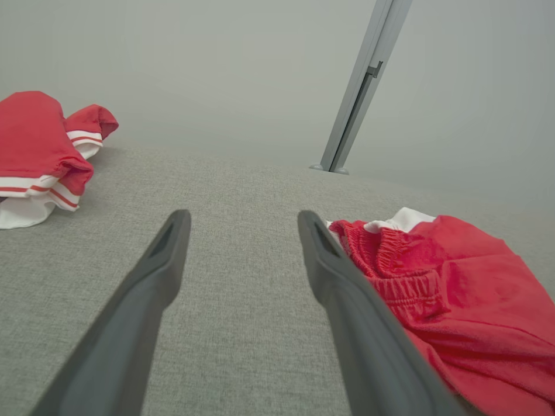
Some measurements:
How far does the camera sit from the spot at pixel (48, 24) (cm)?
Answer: 53.2
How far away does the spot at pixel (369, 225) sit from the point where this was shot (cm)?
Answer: 24.7
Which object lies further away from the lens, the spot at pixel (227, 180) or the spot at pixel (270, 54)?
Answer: spot at pixel (270, 54)
